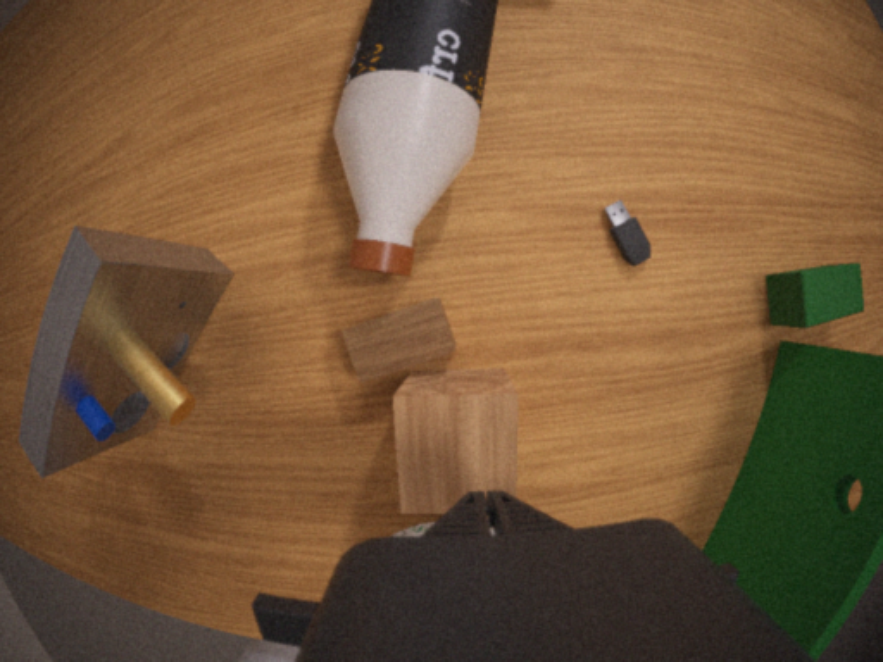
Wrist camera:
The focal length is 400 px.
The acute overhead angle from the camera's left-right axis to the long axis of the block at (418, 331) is 19°.
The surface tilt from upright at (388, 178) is 62°.
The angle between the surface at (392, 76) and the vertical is 85°.
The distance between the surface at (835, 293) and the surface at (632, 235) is 15.2 centimetres.
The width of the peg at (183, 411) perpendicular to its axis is 1.8 centimetres.
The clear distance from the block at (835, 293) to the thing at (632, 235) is 9.6 centimetres.
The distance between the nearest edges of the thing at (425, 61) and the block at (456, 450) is 5.0 centimetres.
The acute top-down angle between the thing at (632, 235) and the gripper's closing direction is 62°.
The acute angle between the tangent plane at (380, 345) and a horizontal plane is 0°.
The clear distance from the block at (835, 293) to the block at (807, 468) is 1.2 centimetres.
